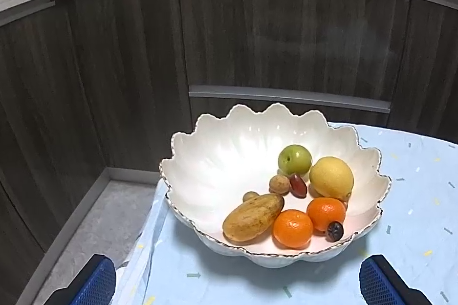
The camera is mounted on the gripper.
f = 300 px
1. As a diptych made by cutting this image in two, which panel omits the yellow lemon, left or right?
Left.
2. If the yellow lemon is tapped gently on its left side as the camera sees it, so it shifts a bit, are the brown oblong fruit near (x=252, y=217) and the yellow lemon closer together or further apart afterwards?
Further apart.
